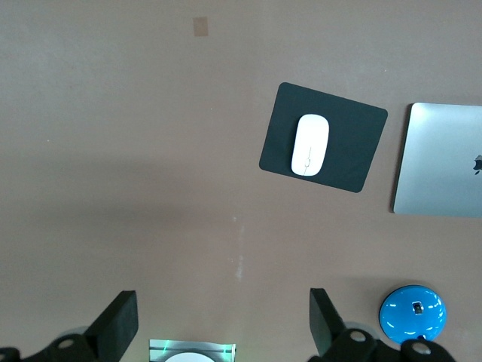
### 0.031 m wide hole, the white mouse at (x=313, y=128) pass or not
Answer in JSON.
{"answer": false}

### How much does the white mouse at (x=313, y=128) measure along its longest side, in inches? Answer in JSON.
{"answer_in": 4.4}

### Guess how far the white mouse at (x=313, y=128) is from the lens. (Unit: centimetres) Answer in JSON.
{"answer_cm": 51.6}

